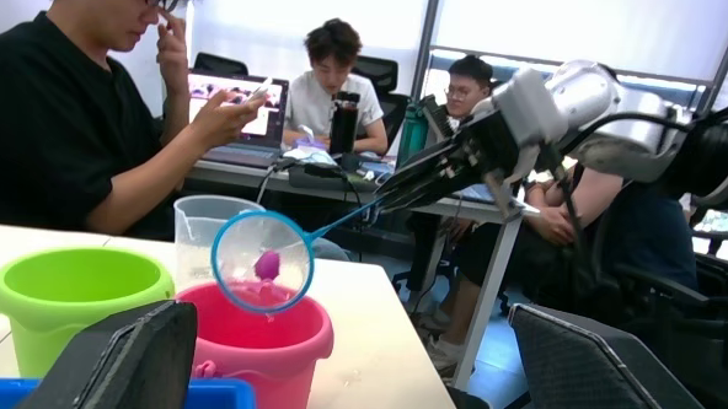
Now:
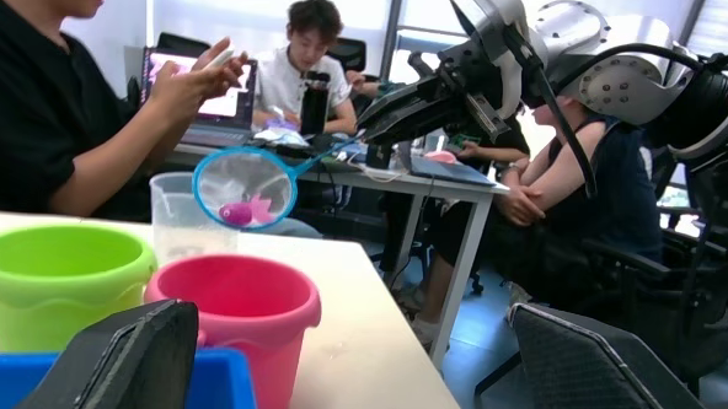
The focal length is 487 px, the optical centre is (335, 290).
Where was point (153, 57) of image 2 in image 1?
[189, 77]
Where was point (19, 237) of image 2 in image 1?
[44, 260]
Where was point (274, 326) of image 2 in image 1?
[284, 357]
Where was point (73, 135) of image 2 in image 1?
[113, 155]
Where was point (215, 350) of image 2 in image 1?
[223, 382]
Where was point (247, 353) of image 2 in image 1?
[256, 384]
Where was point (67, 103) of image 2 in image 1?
[103, 124]
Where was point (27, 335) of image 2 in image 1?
[46, 357]
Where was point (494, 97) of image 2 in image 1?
moved
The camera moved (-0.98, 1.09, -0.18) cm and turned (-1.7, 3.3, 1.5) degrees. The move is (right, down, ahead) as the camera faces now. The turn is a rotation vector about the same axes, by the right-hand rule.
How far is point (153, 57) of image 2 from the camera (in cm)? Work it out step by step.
In image 1: (189, 77)
Lens distortion: small
With the camera's turn undone = (189, 77) rotated by (1.7, -3.3, -1.5) degrees = (150, 60)
Parallax in x = 150 − 153 = -3 px, too small to triangulate
Depth ≈ 128.7 cm
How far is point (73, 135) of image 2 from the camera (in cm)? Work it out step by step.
In image 1: (113, 155)
Lens distortion: small
With the camera's turn undone = (113, 155) rotated by (1.7, -3.3, -1.5) degrees = (72, 142)
Parallax in y = 142 − 135 = 7 px, too small to triangulate
Depth ≈ 88.3 cm
